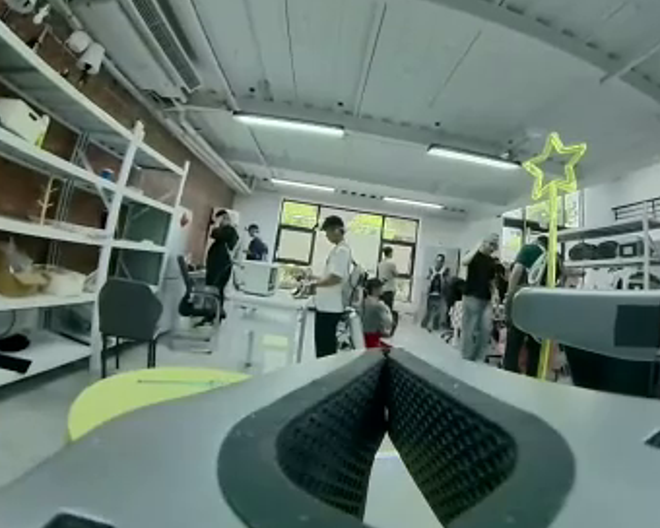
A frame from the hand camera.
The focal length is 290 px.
**Question:** how much deeper in the frame is point 115,148 than point 598,78
**Answer:** 1.18 m

**Question:** What's the depth to point 350,55?
**Answer:** 2.28 m

**Question:** Which has the lower depth value, point 327,10 or point 280,204?
**Answer:** point 327,10

**Question:** Depth of point 325,115 from the viewer?
**Answer:** 3.41 m

